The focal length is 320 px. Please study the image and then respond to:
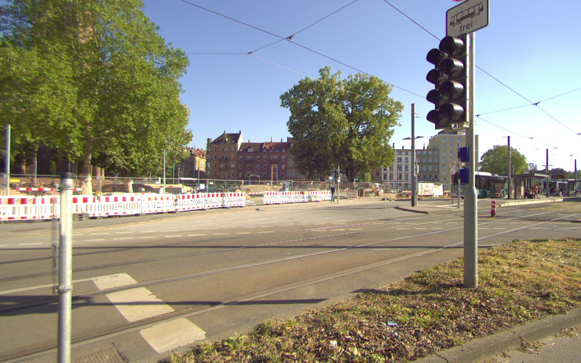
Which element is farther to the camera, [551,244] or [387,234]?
[387,234]

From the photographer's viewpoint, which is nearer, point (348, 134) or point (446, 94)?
point (446, 94)

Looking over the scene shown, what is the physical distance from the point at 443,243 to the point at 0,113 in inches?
1085

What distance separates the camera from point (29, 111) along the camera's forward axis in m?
22.3

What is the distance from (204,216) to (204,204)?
682cm

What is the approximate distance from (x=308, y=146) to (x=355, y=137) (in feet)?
28.4

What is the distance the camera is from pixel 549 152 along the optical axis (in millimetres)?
47824

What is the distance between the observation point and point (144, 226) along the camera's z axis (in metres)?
11.7

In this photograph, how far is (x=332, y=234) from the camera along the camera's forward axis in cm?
943

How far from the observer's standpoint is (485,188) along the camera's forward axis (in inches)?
1514

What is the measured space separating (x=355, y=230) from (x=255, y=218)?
5.07 meters

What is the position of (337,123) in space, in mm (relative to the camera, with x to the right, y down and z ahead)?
(7164, -8346, 48436)

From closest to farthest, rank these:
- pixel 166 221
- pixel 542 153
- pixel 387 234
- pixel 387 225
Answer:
pixel 387 234 → pixel 387 225 → pixel 166 221 → pixel 542 153

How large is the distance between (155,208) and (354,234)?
1294cm

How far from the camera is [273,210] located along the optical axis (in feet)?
63.5

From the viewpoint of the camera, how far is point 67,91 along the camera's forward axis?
1007 inches

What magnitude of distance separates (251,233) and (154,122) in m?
28.0

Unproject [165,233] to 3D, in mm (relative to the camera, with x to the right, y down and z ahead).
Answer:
(-3756, 1501, 9835)

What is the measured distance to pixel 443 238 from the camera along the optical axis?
29.3 ft

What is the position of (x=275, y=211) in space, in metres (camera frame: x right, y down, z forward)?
(-0.84, 1.62, 18.38)

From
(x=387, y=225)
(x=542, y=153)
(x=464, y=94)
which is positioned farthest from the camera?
(x=542, y=153)

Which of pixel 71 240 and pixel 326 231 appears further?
pixel 326 231

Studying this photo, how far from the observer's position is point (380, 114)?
58510mm
